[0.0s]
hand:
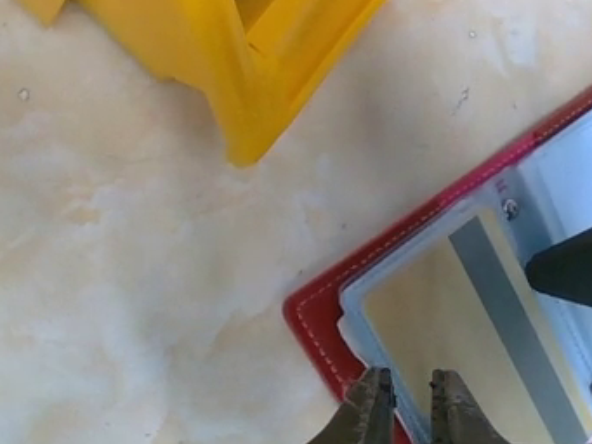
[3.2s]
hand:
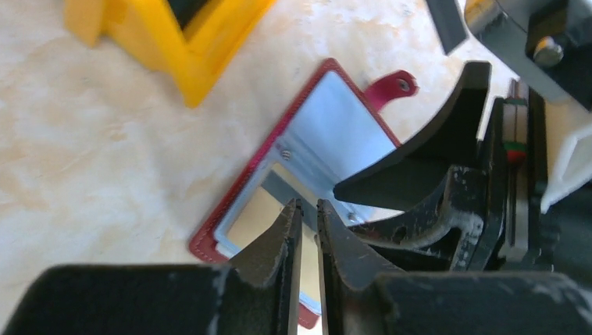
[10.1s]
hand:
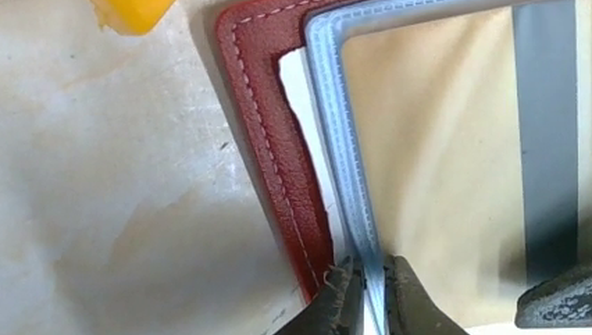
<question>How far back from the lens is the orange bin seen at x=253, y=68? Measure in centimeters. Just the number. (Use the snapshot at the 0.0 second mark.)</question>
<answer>15.2</answer>
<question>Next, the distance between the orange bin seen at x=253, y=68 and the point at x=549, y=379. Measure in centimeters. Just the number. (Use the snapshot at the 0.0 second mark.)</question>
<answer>14.4</answer>
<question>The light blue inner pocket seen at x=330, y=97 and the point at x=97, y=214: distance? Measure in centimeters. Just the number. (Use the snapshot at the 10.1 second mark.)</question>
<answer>5.2</answer>
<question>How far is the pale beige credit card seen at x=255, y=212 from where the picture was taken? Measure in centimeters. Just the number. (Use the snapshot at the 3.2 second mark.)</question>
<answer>20.7</answer>
